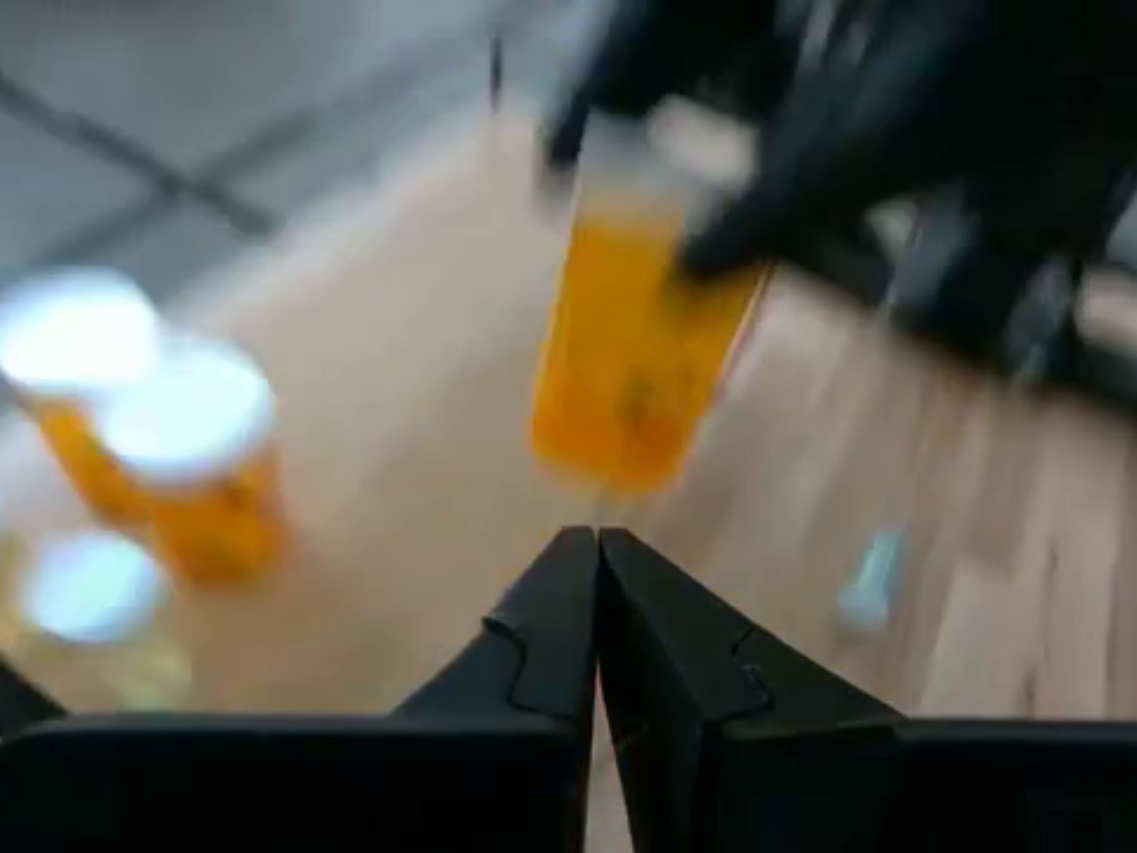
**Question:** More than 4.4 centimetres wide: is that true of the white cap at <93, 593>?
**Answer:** no

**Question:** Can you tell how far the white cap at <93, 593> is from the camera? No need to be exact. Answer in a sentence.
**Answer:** Along the camera's viewing axis, the white cap at <93, 593> is 17 centimetres out.

